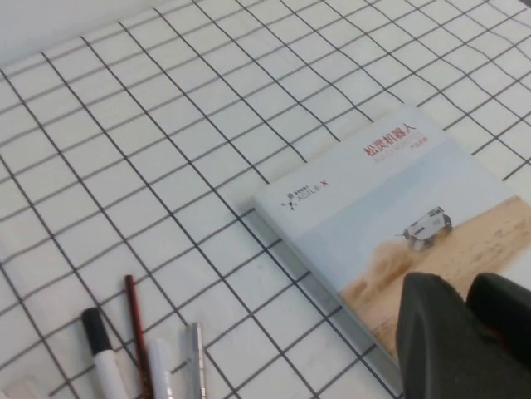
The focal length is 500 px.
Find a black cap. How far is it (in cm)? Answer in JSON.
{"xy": [94, 328], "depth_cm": 38.5}
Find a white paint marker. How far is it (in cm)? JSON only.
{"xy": [108, 370], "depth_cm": 37.0}
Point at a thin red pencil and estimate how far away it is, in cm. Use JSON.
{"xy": [144, 374], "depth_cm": 37.7}
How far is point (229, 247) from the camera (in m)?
0.443
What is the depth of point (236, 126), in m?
0.518
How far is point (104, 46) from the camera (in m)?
0.567
